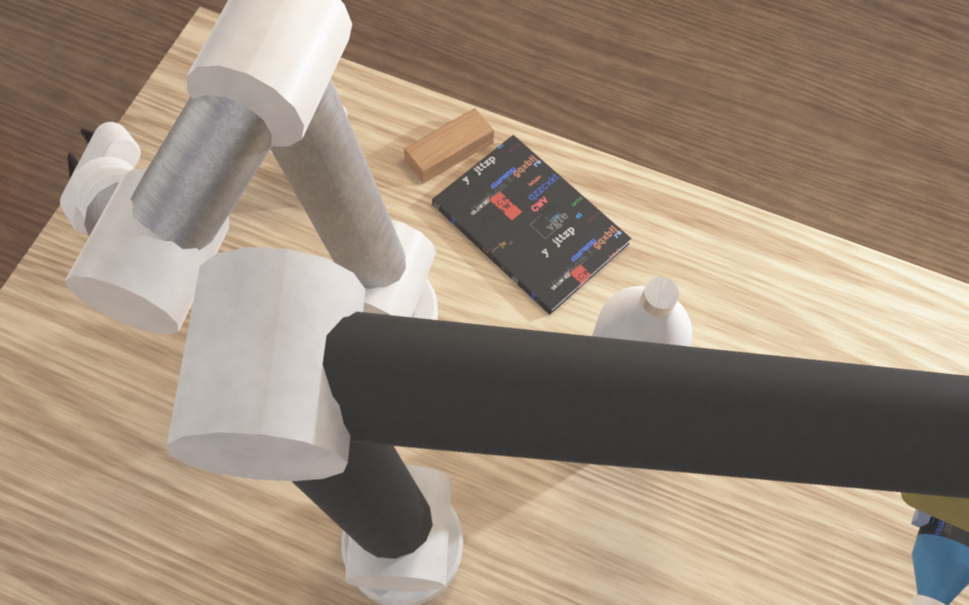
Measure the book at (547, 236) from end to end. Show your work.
Real span ≈ 20.9 cm
Edge pixels: (473, 166), (591, 277)
Span in pixels = √((591 − 473)² + (277 − 166)²) = 162 px
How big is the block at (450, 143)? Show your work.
Real span ≈ 11.6 cm
Edge pixels: (410, 167), (487, 122)
Span in pixels = √((487 − 410)² + (167 − 122)²) = 89 px
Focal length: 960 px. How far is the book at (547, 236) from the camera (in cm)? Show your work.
Distance = focal length × real span / span in pixels = 960 × 20.9 / 162 = 123.9 cm
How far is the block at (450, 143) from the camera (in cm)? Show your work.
Distance = focal length × real span / span in pixels = 960 × 11.6 / 89 = 125.1 cm
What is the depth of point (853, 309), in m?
1.160
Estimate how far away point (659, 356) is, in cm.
54.1
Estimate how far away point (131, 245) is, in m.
0.726
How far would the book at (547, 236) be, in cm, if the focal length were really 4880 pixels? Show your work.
Distance = focal length × real span / span in pixels = 4880 × 20.9 / 162 = 629.6 cm
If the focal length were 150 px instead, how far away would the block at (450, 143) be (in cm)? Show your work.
Distance = focal length × real span / span in pixels = 150 × 11.6 / 89 = 19.6 cm
